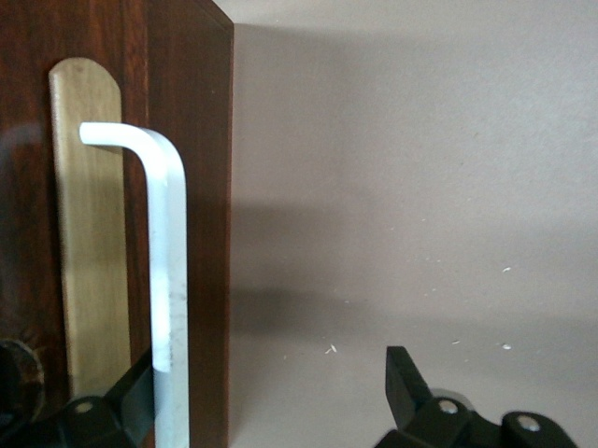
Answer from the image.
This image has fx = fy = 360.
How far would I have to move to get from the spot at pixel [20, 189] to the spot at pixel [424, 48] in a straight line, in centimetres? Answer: 23.2 centimetres.
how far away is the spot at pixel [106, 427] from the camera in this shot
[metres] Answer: 0.091 metres.
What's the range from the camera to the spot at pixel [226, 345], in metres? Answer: 0.293 metres.
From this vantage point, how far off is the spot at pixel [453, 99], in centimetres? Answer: 23.3 centimetres.
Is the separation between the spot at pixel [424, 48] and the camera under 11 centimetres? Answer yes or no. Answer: No.
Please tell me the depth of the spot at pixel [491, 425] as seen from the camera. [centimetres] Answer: 10.4 centimetres.
